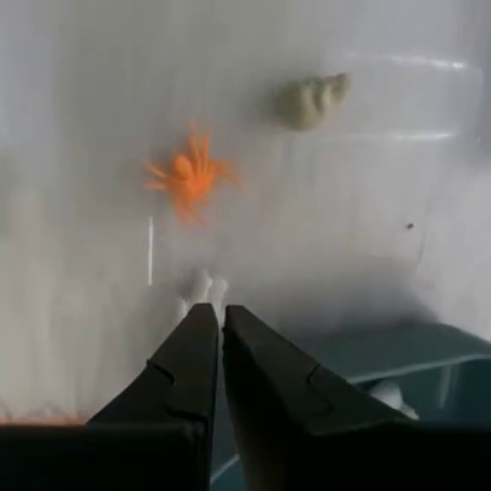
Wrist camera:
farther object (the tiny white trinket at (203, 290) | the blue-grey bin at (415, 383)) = blue-grey bin
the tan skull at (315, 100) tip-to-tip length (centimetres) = 2.3
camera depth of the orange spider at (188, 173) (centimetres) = 15.5
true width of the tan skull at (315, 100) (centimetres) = 1.6
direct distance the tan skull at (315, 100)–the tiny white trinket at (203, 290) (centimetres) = 7.6
